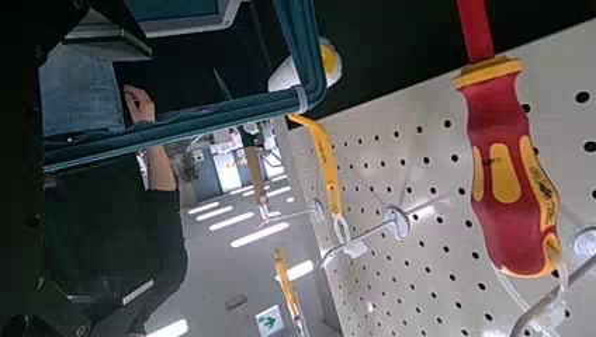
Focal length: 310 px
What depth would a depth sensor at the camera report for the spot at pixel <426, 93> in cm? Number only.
25.2

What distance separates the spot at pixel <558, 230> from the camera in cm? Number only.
19.3

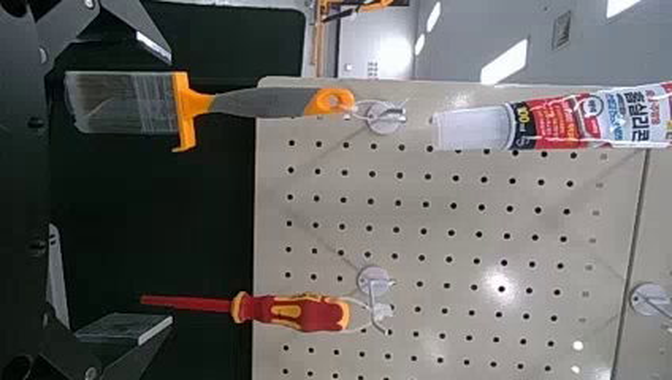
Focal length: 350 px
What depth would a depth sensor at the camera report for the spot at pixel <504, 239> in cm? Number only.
35.3

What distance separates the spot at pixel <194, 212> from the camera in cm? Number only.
38.4

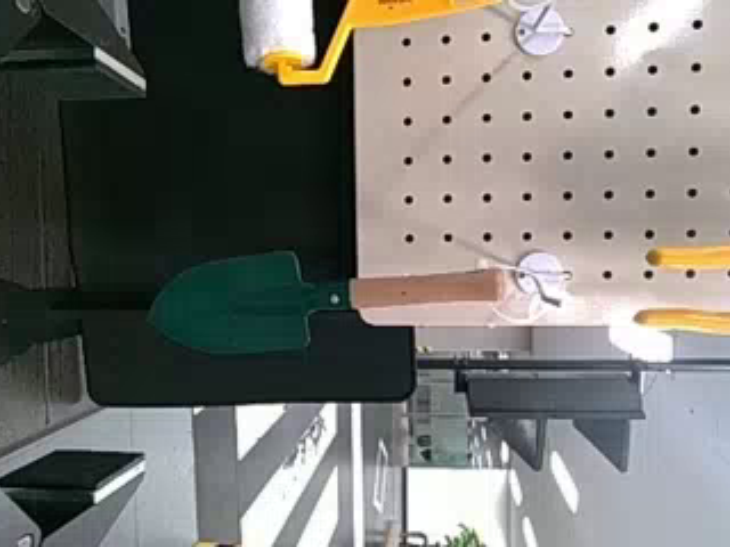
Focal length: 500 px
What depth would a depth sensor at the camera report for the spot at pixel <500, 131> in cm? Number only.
34.8

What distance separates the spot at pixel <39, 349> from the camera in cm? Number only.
36.3

